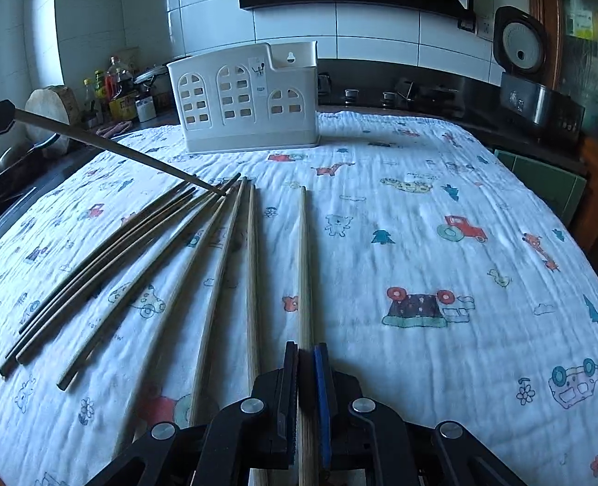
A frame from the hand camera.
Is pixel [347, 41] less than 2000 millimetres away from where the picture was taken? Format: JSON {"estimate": true}
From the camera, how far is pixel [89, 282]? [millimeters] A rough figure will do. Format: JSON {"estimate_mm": 168}
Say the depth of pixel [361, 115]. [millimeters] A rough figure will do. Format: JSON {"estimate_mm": 504}
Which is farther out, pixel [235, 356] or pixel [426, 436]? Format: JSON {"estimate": "pixel [235, 356]"}
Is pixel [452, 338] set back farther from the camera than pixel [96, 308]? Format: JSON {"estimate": false}
